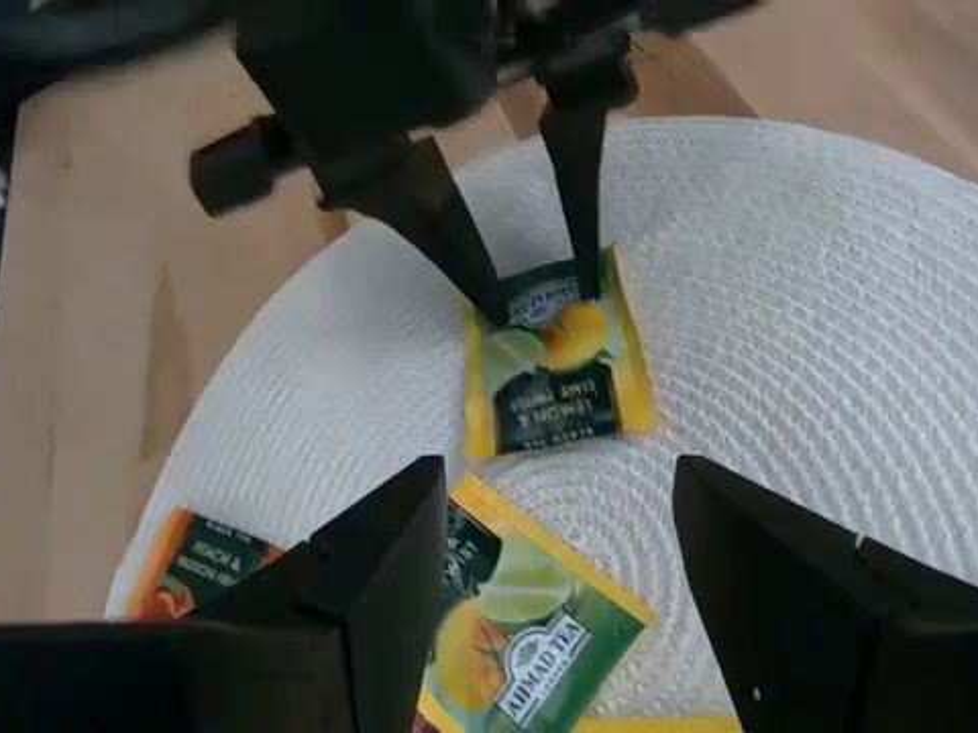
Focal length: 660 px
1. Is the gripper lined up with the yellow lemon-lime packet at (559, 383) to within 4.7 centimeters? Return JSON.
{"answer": true}
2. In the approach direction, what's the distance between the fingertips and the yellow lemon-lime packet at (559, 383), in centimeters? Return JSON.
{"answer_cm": 11.7}
